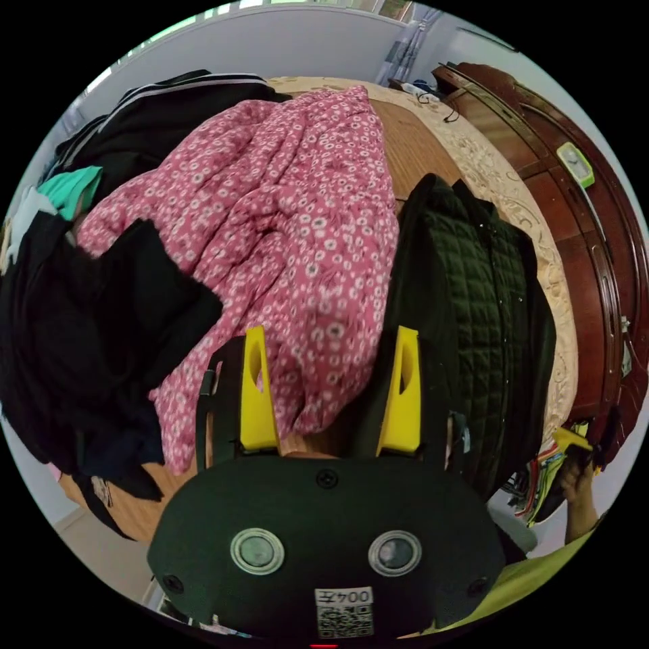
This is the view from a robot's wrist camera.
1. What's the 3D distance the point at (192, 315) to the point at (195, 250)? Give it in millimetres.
65
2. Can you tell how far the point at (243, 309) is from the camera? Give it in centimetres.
18.1
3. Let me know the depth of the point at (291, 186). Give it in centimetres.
19.0
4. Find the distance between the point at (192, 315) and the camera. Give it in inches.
6.3
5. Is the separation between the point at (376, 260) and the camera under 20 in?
Yes.
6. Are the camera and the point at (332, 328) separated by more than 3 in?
Yes.
